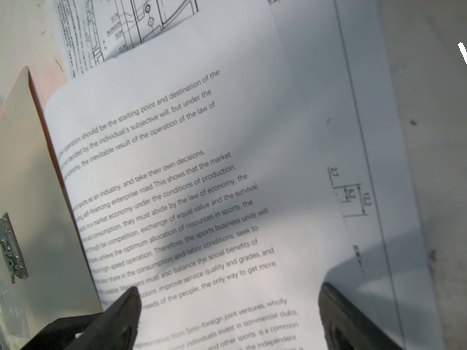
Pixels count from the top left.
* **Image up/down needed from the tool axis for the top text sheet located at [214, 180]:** Up
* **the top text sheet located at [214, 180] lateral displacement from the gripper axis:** 0.005 metres left
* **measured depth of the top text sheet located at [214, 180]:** 0.115 metres
